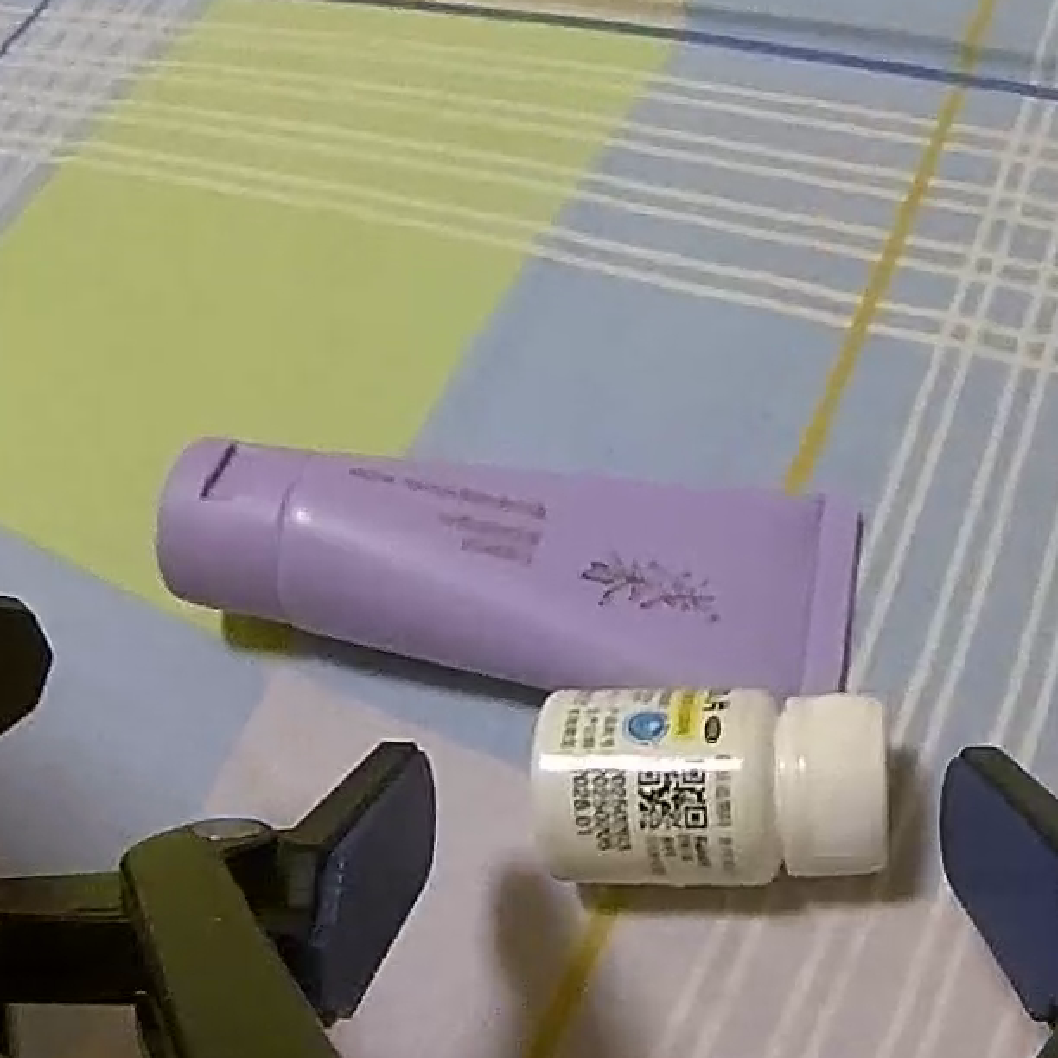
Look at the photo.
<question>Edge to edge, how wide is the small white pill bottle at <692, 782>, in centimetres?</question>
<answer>About 2.6 centimetres.</answer>
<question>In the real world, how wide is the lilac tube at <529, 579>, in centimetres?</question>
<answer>Something like 3.3 centimetres.</answer>
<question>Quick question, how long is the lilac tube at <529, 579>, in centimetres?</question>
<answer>Somewhere around 11.2 centimetres.</answer>
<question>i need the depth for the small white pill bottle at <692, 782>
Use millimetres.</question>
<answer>163 millimetres or so.</answer>
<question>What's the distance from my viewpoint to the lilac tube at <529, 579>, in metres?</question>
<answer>The lilac tube at <529, 579> sits about 0.193 metres away.</answer>
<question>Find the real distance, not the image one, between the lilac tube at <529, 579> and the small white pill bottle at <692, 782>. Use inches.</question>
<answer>My estimate is 1.8 inches.</answer>
